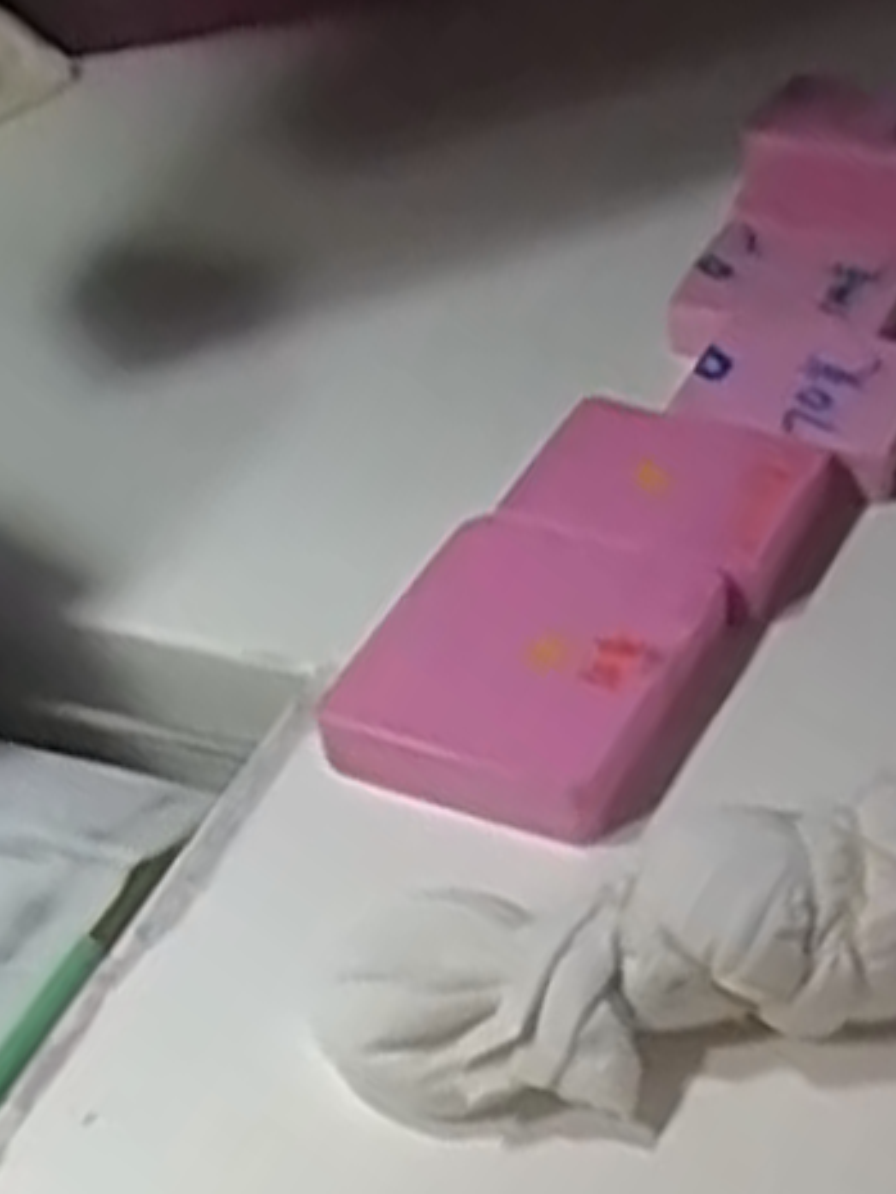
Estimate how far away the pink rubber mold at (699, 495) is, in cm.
55.8
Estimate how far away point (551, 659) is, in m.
0.497
